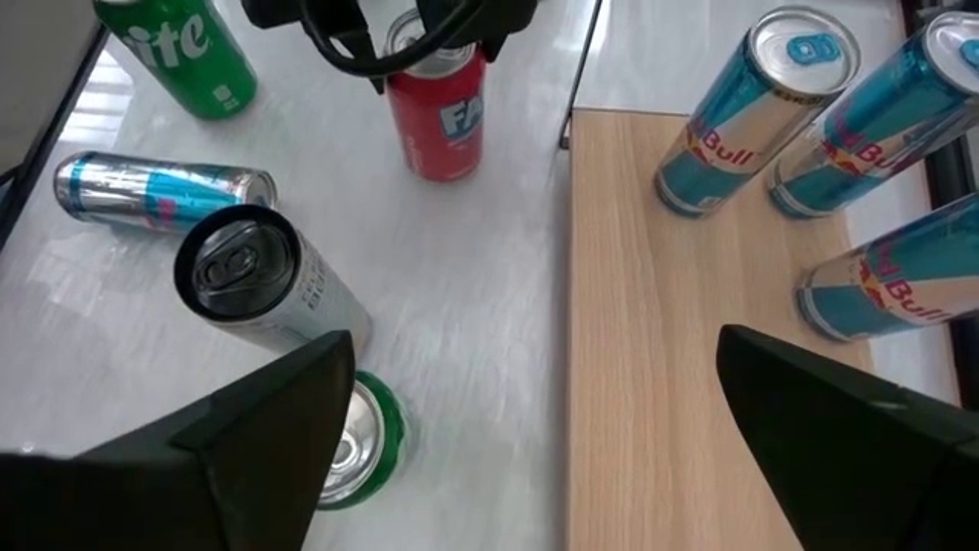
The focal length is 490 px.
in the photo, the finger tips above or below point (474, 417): above
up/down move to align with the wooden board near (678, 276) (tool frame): 0.063 m down
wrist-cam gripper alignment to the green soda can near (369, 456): 0.064 m left / 0.097 m down
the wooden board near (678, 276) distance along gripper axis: 0.218 m
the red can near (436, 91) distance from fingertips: 0.226 m
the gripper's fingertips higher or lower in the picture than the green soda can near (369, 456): higher
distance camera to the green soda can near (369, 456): 0.218 m
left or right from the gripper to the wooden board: right
